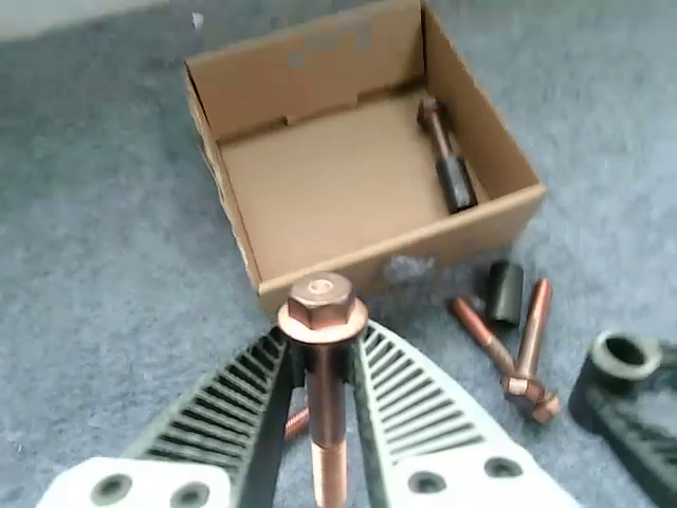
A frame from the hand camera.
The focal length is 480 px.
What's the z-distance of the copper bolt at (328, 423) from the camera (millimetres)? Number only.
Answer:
121
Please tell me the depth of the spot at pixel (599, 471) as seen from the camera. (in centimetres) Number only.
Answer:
22.9
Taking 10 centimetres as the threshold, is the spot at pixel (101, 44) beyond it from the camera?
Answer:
yep
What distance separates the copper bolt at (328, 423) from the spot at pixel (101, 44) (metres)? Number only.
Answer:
0.362
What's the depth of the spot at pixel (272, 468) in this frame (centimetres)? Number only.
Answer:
9.5
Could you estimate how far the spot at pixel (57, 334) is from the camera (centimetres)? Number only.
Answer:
26.7
